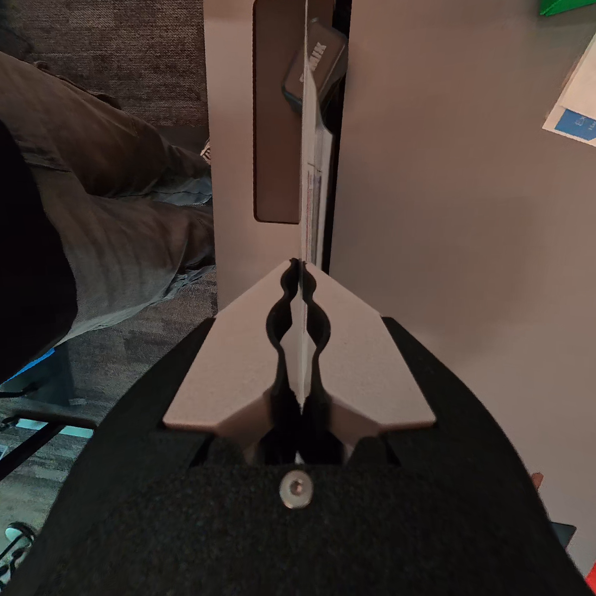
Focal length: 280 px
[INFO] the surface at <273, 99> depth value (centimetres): 36.2
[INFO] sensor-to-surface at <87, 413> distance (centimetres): 174.9
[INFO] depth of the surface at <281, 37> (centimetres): 33.8
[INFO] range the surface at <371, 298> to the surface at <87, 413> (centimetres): 204.4
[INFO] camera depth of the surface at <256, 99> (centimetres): 36.4
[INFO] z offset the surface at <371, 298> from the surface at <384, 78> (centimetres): 9.3
